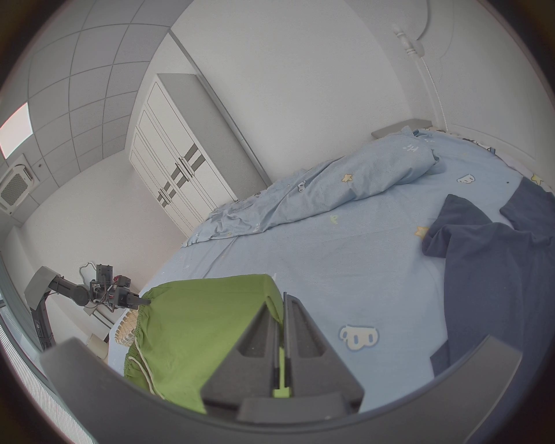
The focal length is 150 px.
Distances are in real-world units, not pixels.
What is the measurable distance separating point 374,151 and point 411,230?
331 mm

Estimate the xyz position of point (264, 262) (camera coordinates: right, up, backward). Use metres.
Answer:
(-0.034, -0.108, -0.399)

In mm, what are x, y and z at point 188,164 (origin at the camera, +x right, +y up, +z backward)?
(-867, 567, -1280)

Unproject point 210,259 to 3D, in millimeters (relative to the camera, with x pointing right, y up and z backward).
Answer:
(-290, -162, -611)

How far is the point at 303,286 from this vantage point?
0.882 feet

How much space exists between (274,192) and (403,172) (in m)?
0.527

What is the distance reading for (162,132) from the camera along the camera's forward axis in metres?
1.140

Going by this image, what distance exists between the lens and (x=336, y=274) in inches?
9.84

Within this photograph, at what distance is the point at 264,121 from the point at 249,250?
4.408 feet

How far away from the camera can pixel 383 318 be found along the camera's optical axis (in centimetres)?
14.9

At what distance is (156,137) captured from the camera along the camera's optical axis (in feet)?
3.952

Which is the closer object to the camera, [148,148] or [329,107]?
[329,107]

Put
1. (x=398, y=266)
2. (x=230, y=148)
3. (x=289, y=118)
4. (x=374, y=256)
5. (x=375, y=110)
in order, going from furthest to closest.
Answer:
(x=230, y=148)
(x=289, y=118)
(x=375, y=110)
(x=374, y=256)
(x=398, y=266)

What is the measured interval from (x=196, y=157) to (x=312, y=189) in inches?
47.05

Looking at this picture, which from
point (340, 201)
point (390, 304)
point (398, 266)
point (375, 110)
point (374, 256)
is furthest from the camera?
point (375, 110)

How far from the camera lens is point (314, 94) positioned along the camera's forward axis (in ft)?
3.276

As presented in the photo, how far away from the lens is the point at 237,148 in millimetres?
1463

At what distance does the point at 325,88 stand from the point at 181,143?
135.0 cm

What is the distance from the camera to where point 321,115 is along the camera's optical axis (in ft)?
3.566

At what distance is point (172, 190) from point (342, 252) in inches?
79.86

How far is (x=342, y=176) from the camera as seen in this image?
431 millimetres

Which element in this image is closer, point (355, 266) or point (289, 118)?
point (355, 266)
